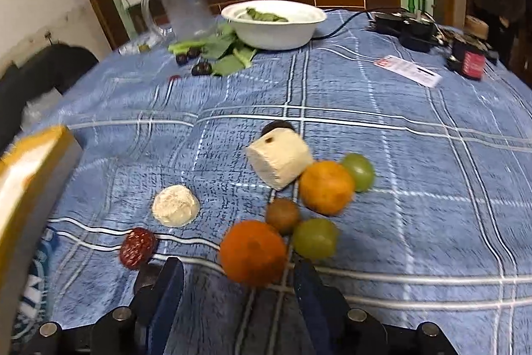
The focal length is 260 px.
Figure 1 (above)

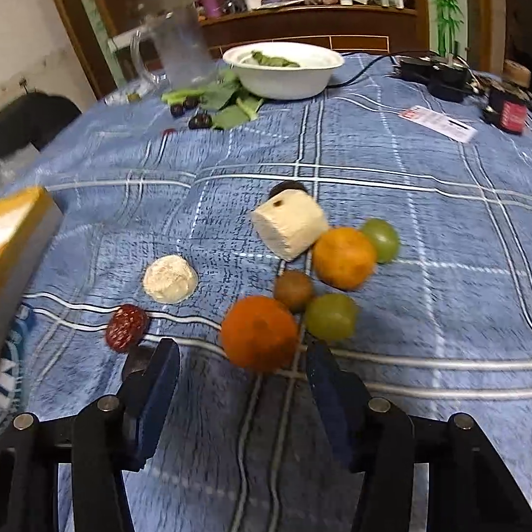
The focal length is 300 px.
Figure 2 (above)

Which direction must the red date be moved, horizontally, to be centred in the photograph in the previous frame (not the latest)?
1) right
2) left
1)
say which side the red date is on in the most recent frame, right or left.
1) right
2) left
2)
